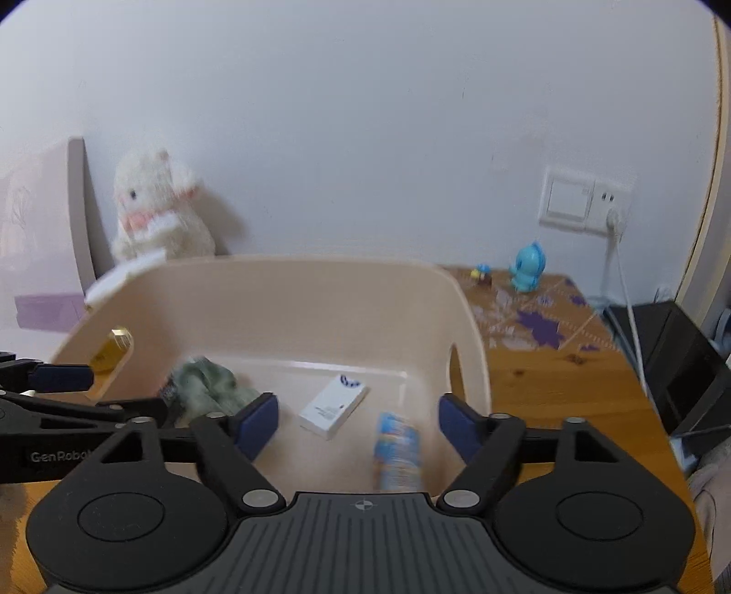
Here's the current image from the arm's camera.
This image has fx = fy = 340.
> I wonder if the blue tissue pack located at x=398, y=450 is further away from the camera than the white plush rabbit located at x=156, y=206. Reply YES or NO.
NO
> is the blue toy located at x=528, y=267 further away than 10 in from cam
Reply YES or NO.
YES
> Guess how far the white card box located at x=334, y=407 is from the lens. (in inches) Just the number.
11.3
> What's the camera depth reading for the wall socket located at x=607, y=205 (inches)? Just the number.
17.2
> how about the beige plastic bin located at x=293, y=283, is it farther than 6 in from the camera
Reply YES or NO.
YES
> Next, the distance between the white plush rabbit located at x=156, y=206 and the blue toy located at x=528, y=267. (in inches) Just the number.
21.1
